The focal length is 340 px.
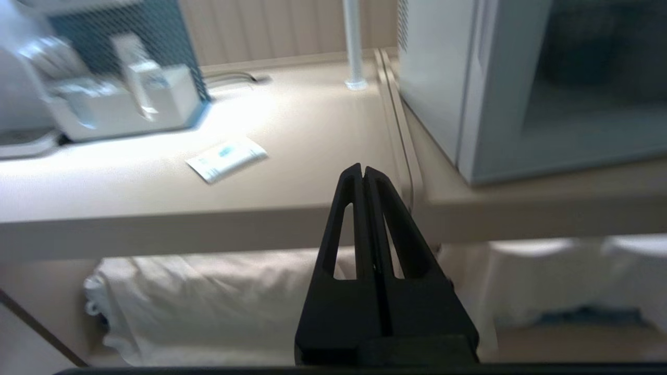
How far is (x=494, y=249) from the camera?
72.7cm

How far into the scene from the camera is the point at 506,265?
0.730 metres

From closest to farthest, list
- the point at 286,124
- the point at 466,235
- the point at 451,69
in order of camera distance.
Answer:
the point at 451,69 → the point at 466,235 → the point at 286,124

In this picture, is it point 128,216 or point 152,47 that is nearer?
point 128,216

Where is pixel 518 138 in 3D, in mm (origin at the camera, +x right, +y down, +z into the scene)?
(245, -74, 453)

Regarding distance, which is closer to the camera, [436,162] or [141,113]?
[436,162]

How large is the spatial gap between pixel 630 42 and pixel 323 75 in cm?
65.9

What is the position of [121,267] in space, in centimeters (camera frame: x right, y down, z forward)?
(-54.7, 19.0, 88.0)

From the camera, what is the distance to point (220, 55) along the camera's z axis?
105.4 cm

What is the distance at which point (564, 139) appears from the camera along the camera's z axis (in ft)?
1.521

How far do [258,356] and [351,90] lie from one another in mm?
692

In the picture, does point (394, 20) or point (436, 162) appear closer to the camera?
point (436, 162)

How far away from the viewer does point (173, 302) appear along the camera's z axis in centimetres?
85.9

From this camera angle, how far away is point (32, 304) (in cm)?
75.3

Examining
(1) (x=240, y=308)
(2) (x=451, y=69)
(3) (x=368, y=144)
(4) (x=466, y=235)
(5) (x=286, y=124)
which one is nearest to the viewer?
(2) (x=451, y=69)

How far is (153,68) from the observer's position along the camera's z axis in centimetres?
71.4

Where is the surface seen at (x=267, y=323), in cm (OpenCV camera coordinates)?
(-16.1, 31.4, 83.1)

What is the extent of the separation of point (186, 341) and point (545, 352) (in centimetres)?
86.9

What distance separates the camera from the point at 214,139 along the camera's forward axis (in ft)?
2.335

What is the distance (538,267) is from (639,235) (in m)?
0.235

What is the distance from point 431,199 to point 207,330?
67.9 cm

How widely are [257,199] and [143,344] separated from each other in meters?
0.637

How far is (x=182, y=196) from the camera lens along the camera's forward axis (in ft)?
1.836
